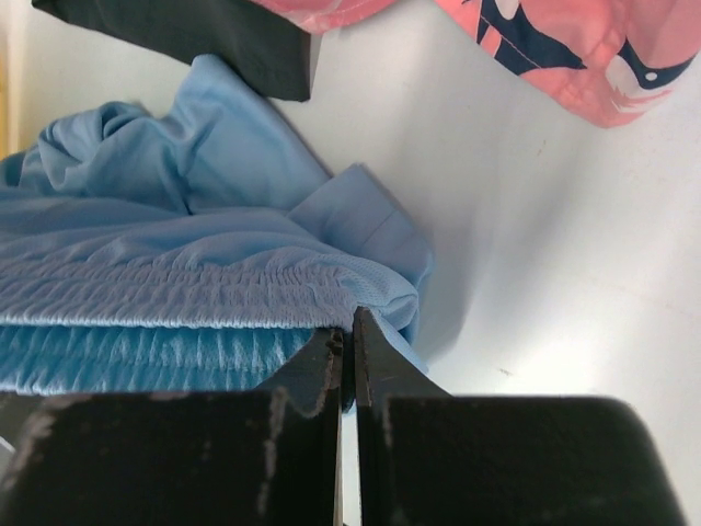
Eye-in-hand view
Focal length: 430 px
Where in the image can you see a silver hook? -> This image doesn't seem to have a silver hook in it.
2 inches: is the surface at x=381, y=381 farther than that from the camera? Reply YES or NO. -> YES.
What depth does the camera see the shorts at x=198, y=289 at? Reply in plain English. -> Approximately 6.1 inches.
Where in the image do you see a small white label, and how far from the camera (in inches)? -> I'd need a view that shows the small white label, and this one doesn't.
